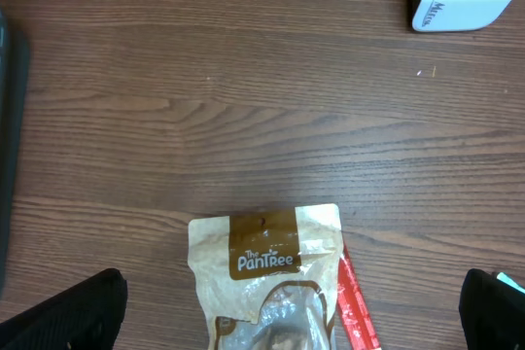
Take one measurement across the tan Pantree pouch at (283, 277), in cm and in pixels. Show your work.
Physical size ≈ 14.2 cm
Edge pixels: (195, 277), (336, 277)
Size in the image = 336 - 195 = 141 px
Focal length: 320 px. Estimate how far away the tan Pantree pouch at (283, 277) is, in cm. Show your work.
Depth = focal length · physical size / size in the image = 320 · 14.2 / 141 = 32.2 cm
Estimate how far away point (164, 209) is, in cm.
33.9
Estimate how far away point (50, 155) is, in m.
0.349
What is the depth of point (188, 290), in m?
0.331
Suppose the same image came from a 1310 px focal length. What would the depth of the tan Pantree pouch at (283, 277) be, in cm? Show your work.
Depth = focal length · physical size / size in the image = 1310 · 14.2 / 141 = 131.9 cm
